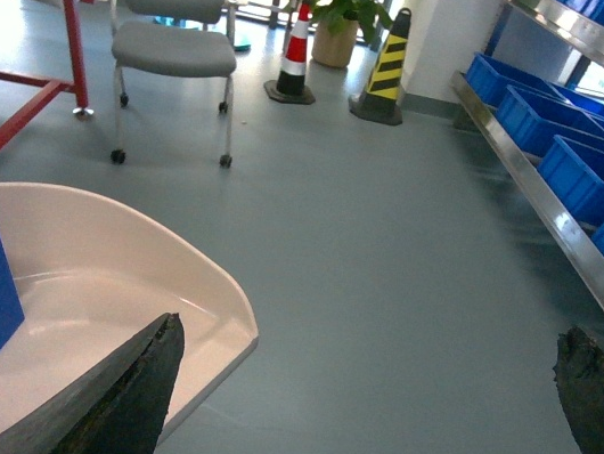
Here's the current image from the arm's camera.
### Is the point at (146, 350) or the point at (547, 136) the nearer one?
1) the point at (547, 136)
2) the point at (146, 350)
2) the point at (146, 350)

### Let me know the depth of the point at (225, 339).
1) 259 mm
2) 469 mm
1) 259 mm

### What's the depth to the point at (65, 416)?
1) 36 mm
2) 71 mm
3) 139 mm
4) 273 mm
2) 71 mm

